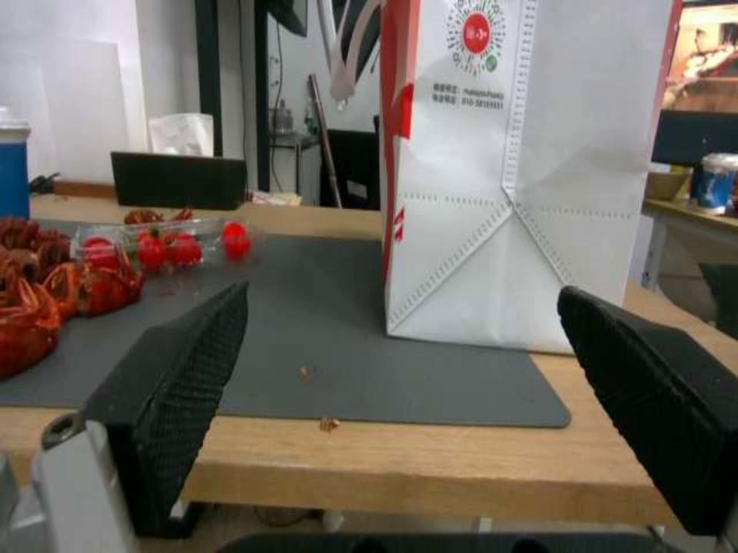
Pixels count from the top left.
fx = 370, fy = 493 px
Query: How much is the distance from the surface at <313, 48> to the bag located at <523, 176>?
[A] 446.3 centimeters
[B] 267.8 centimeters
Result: B
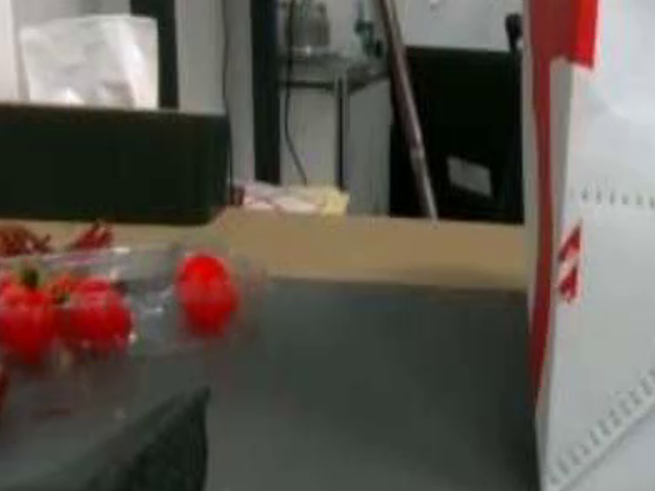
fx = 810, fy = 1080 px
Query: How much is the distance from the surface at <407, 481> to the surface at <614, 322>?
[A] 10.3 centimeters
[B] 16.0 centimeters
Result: A
